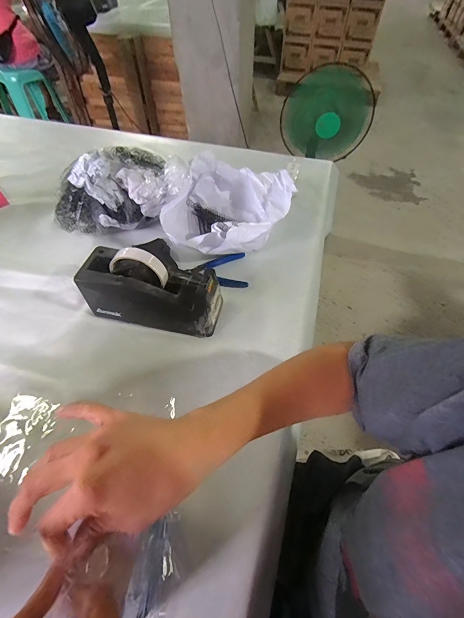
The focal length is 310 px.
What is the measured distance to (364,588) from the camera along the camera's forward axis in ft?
0.817

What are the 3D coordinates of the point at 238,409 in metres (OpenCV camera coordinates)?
(0.005, 0.078, 0.242)

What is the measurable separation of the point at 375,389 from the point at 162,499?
0.638 ft

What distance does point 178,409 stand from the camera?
40.9 centimetres

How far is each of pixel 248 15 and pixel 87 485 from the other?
147.7 centimetres

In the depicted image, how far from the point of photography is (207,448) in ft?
0.708

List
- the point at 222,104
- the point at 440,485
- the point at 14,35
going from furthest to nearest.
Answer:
the point at 14,35, the point at 222,104, the point at 440,485

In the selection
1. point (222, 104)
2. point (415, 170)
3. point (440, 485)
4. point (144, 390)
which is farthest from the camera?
point (415, 170)

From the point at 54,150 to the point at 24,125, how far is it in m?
0.184

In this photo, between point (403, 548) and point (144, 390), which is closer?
point (403, 548)

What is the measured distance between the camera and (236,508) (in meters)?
0.359

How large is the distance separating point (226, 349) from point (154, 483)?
0.277 metres

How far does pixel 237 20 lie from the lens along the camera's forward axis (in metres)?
1.056

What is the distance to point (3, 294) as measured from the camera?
1.772 feet

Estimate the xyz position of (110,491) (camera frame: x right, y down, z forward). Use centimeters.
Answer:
(-7.3, 11.0, 18.8)

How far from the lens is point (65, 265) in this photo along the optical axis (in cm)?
56.8

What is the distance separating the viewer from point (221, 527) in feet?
1.125

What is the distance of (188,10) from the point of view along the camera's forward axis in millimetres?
1070

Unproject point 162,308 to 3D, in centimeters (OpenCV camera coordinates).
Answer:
(-10.1, 0.0, 45.3)

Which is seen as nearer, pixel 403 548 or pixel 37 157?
pixel 403 548

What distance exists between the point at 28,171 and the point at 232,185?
21.02 inches

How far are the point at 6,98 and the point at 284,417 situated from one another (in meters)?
2.661
